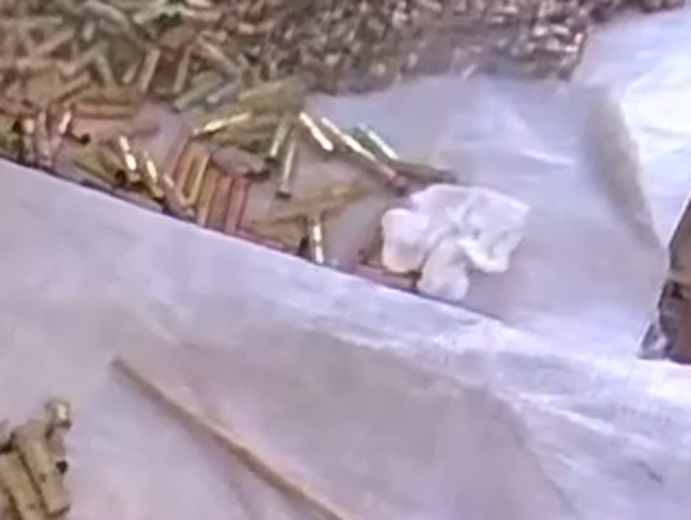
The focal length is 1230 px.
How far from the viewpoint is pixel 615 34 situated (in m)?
0.83

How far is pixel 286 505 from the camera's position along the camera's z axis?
500 mm

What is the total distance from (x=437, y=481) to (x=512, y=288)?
14.6cm

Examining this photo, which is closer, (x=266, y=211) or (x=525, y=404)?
(x=525, y=404)

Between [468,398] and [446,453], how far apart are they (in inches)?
1.10

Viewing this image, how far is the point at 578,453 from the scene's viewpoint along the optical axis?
0.50 meters

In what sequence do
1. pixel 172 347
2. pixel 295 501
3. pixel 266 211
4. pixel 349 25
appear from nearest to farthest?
1. pixel 295 501
2. pixel 172 347
3. pixel 266 211
4. pixel 349 25

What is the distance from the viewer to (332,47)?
77.8cm

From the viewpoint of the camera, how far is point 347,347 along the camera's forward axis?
0.55m

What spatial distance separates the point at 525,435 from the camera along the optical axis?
0.51 m

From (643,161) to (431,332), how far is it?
0.19 meters

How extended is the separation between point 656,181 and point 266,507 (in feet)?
0.98

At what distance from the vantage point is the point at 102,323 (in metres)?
0.57

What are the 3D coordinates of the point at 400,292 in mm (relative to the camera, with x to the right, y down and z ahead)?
(26, 16, 597)

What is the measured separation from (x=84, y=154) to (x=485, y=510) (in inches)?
13.64

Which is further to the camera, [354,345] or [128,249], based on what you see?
[128,249]

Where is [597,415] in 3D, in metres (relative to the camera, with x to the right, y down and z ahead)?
(0.102, 0.063, 0.513)

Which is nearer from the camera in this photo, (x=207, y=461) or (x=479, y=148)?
(x=207, y=461)

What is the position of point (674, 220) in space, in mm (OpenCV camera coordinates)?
(172, -21, 662)

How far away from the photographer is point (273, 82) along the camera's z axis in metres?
0.76

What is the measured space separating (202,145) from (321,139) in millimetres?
79

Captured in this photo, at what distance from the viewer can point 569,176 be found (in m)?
0.67

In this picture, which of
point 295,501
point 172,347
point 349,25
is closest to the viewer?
point 295,501
